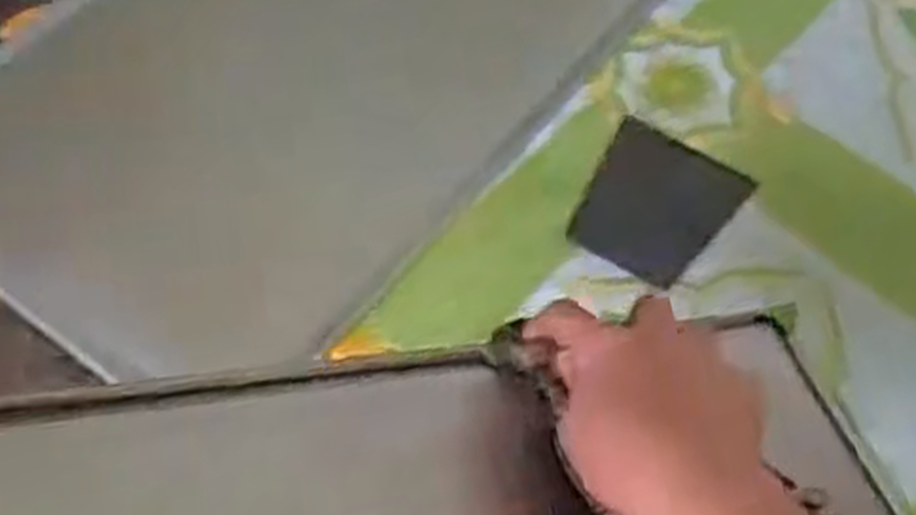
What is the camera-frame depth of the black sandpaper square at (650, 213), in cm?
73.2
